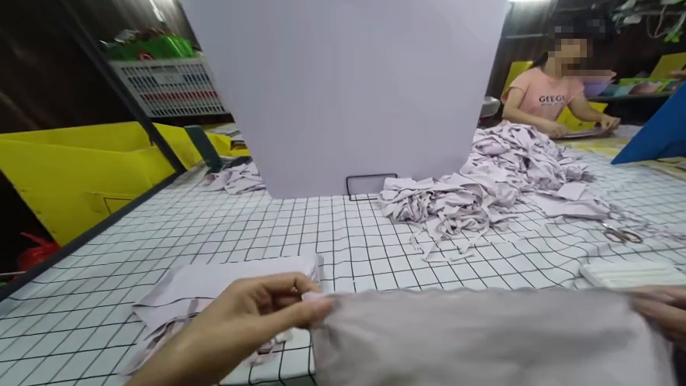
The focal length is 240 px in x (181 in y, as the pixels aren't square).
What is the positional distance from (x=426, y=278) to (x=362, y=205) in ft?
1.15

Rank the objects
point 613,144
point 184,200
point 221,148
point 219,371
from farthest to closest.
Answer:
point 221,148 > point 613,144 > point 184,200 > point 219,371

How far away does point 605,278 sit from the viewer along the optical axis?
0.33 metres

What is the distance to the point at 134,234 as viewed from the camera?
700 millimetres

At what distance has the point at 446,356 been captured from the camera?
0.540ft

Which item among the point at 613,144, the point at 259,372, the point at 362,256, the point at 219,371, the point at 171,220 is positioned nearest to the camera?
the point at 219,371

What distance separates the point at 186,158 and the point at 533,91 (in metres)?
1.71

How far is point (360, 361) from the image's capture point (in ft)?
0.58

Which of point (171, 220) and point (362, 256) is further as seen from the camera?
point (171, 220)

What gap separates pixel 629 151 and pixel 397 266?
97.1 centimetres

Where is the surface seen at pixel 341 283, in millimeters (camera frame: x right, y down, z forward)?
(-2, 219, 423)

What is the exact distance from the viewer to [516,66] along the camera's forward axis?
334.9 cm

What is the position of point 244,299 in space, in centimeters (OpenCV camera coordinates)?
(-7.5, 10.8, 18.1)

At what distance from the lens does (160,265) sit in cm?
55.5

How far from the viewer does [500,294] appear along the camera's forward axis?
6.80 inches

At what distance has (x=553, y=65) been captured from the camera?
117.8 cm

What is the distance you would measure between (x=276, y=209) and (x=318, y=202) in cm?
12.5

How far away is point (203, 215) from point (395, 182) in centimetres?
57.2

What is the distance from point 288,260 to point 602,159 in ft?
4.01

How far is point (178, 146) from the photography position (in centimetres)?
116.3

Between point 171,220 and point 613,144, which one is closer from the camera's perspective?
point 171,220

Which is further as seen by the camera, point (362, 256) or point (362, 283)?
point (362, 256)

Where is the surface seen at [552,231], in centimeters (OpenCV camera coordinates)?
(47.5, 11.0, 48.8)
